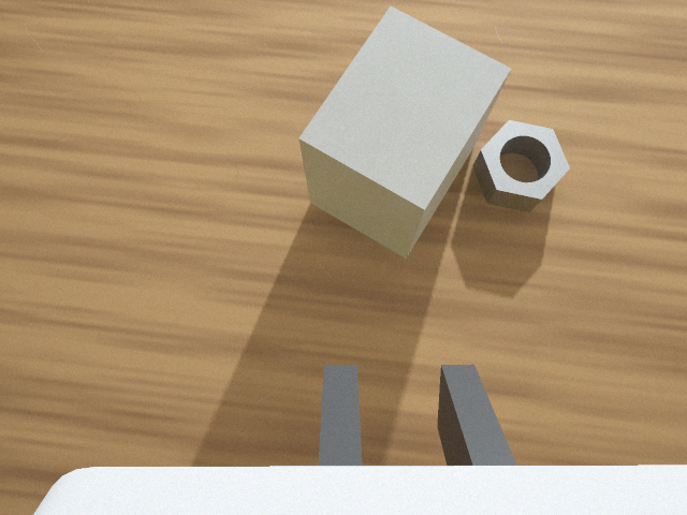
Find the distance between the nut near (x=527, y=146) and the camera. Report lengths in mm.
~201 mm.
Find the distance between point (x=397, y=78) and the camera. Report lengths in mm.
~160 mm.
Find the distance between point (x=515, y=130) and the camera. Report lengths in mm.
~195 mm.
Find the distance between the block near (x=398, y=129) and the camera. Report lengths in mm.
~156 mm.
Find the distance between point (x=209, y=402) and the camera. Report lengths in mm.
~187 mm.
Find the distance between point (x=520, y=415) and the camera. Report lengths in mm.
~185 mm.
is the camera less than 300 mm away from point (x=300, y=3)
Yes.
